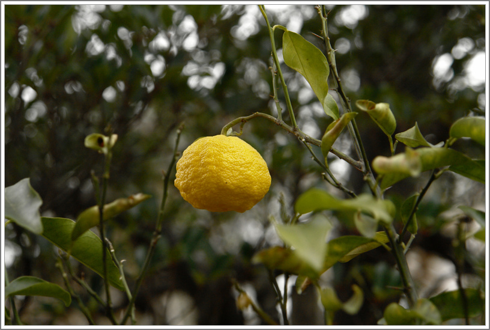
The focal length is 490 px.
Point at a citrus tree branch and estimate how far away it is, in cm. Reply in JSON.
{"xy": [367, 168], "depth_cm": 36.9}
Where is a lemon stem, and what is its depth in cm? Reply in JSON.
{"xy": [292, 131], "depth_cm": 38.4}
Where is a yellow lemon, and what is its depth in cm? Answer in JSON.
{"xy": [222, 174], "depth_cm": 41.7}
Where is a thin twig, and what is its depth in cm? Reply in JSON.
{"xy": [157, 228], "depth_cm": 37.2}
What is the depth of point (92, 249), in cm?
39.5
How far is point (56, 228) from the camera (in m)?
0.383
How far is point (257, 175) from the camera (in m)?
0.439
